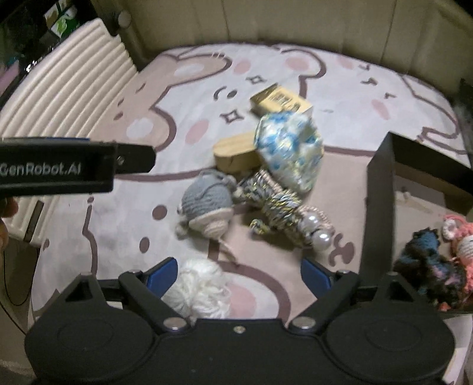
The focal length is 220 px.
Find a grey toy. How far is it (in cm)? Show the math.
Pixel: (207, 204)
Edges: (177, 211), (233, 213)
Apparent size = √((233 - 177)² + (213 - 211)²) = 56 px
True size ≈ 5.7 cm
Depth = focal length × true size / apparent size = 220 × 5.7 / 56 = 22.4 cm
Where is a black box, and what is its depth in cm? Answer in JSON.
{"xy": [378, 201], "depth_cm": 19.5}
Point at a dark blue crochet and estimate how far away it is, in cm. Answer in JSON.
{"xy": [426, 261], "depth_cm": 14.2}
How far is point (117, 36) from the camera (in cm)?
33.4
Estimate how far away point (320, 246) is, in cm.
18.5
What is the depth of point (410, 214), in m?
0.218
